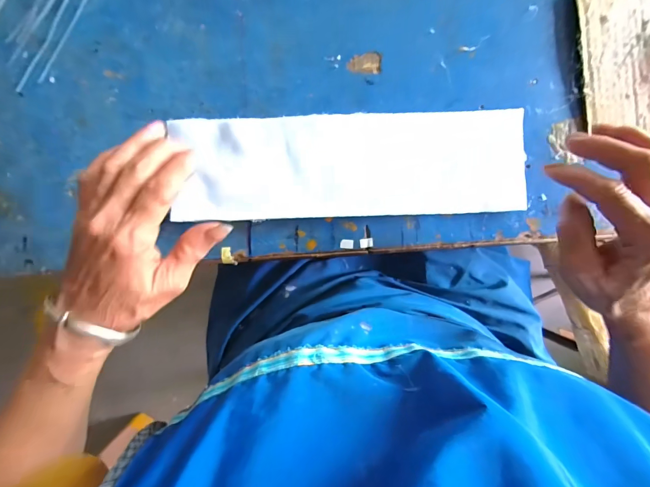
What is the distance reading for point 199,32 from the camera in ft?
0.97

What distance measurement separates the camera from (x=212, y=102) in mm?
301

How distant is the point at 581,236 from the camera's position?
21.4cm

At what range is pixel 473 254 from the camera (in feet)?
1.19

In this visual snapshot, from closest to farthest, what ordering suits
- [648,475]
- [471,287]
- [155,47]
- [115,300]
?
[648,475], [115,300], [155,47], [471,287]

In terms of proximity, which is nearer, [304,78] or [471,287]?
[304,78]

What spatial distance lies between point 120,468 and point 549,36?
0.46 metres

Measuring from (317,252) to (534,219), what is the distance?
21.0 cm

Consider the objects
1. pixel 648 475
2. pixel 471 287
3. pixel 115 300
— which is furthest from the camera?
pixel 471 287

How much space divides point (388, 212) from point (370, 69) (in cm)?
13.5

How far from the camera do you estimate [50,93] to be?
294 mm

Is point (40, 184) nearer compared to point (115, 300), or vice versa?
point (115, 300)

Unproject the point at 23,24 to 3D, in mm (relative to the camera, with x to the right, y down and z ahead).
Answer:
(-269, -195, 286)

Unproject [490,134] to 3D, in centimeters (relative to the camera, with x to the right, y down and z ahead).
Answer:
(15.6, -10.2, 30.2)

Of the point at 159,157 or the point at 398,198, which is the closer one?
the point at 159,157

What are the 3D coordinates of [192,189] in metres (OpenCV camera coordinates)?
(-0.122, -0.050, 0.296)

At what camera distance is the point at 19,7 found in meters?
0.28

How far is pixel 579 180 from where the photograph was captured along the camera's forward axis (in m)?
0.21

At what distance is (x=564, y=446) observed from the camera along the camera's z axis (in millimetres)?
152

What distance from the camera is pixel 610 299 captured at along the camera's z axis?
216 millimetres

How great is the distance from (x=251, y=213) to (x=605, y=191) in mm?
263

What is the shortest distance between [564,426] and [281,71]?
0.33 meters

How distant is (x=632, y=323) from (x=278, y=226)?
278 mm
